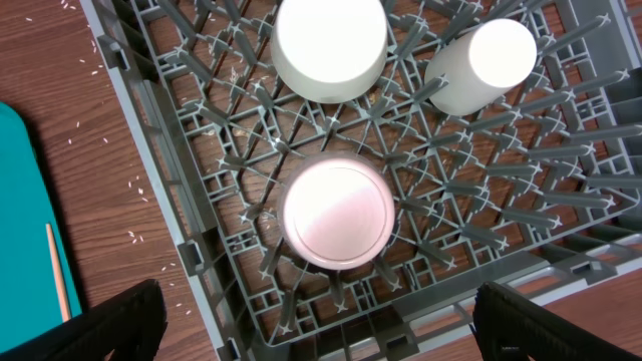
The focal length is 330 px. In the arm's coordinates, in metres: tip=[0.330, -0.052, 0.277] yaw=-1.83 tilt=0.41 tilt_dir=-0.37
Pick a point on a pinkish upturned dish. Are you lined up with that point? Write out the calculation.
Pinkish upturned dish: at (339, 213)
Going straight down, the gripper lands at: (308, 214)
Gap right in the picture ~ 0.026 m
Gap up in the picture ~ 0.002 m
Picture right, in the arm's axes = (cos(yaw), sin(yaw)) = (cos(-1.83), sin(-1.83)) = (-0.256, -0.967)
Picture up, in the arm's axes = (-sin(yaw), cos(yaw)) = (0.967, -0.256)
Move = gap right * picture right + gap up * picture up = 0.026 * (-0.256, -0.967) + 0.002 * (0.967, -0.256) = (-0.005, -0.026) m
Target = tip + move = (0.330, -0.052) + (-0.005, -0.026) = (0.325, -0.078) m
Length of the move = sqrt((-0.005)**2 + (-0.026)**2) = 0.026 m
Lined up (within 0.02 m)? 0.026 >= 0.02, so no
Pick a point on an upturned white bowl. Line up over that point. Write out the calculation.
Upturned white bowl: at (331, 45)
Going straight down, the gripper lands at: (308, 214)
Gap right in the picture ~ 0.019 m
Gap up in the picture ~ 0.147 m
Picture right, in the arm's axes = (cos(yaw), sin(yaw)) = (cos(-1.83), sin(-1.83)) = (-0.256, -0.967)
Picture up, in the arm's axes = (-sin(yaw), cos(yaw)) = (0.967, -0.256)
Move = gap right * picture right + gap up * picture up = 0.019 * (-0.256, -0.967) + 0.147 * (0.967, -0.256) = (0.137, -0.056) m
Target = tip + move = (0.330, -0.052) + (0.137, -0.056) = (0.467, -0.108) m
Length of the move = sqrt(0.137**2 + (-0.056)**2) = 0.148 m
Lined up before moving (within 0.02 m)? 0.148 >= 0.02, so no
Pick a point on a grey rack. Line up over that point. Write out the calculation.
Grey rack: at (201, 250)
Going straight down, the gripper lands at: (308, 214)
Gap right in the picture ~ -0.099 m
Gap up in the picture ~ -0.036 m
Picture right, in the arm's axes = (cos(yaw), sin(yaw)) = (cos(-1.83), sin(-1.83)) = (-0.256, -0.967)
Picture up, in the arm's axes = (-sin(yaw), cos(yaw)) = (0.967, -0.256)
Move = gap right * picture right + gap up * picture up = -0.099 * (-0.256, -0.967) + (-0.036) * (0.967, -0.256) = (-0.009, 0.105) m
Target = tip + move = (0.330, -0.052) + (-0.009, 0.105) = (0.321, 0.053) m
Length of the move = sqrt((-0.009)**2 + 0.105**2) = 0.105 m
Lined up before moving (within 0.02 m)? 0.105 >= 0.02, so no
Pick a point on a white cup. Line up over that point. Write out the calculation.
White cup: at (482, 60)
Going straight down, the gripper lands at: (308, 214)
Gap right in the picture ~ 0.139 m
Gap up in the picture ~ 0.127 m
Picture right, in the arm's axes = (cos(yaw), sin(yaw)) = (cos(-1.83), sin(-1.83)) = (-0.256, -0.967)
Picture up, in the arm's axes = (-sin(yaw), cos(yaw)) = (0.967, -0.256)
Move = gap right * picture right + gap up * picture up = 0.139 * (-0.256, -0.967) + 0.127 * (0.967, -0.256) = (0.087, -0.167) m
Target = tip + move = (0.330, -0.052) + (0.087, -0.167) = (0.417, -0.219) m
Length of the move = sqrt(0.087**2 + (-0.167)**2) = 0.188 m
Lined up before moving (within 0.02 m)? 0.188 >= 0.02, so no
